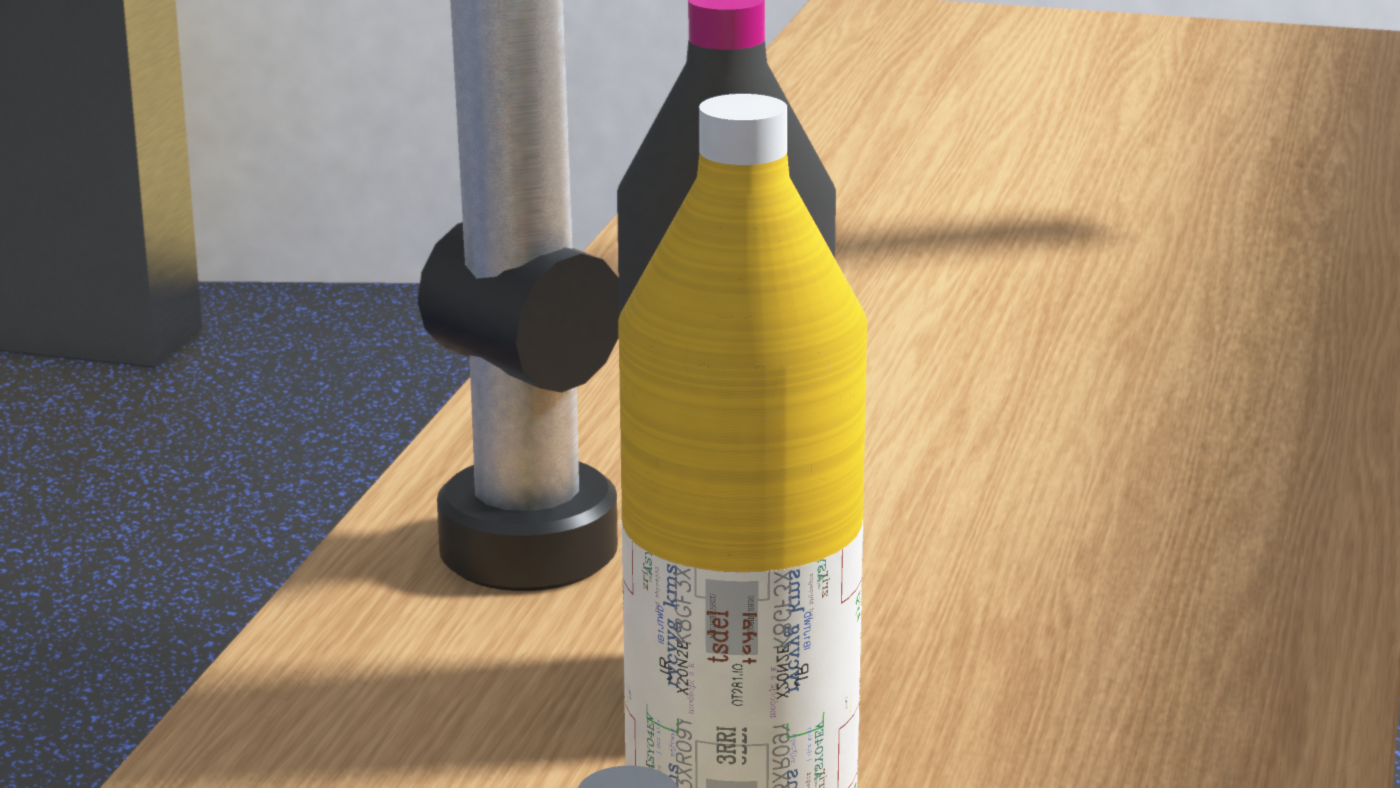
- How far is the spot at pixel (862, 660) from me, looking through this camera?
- 4.0 feet
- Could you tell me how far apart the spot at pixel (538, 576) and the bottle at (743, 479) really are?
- 1.1 feet
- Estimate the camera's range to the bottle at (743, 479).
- 3.1 feet
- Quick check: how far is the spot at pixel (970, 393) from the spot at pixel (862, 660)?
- 1.0 feet
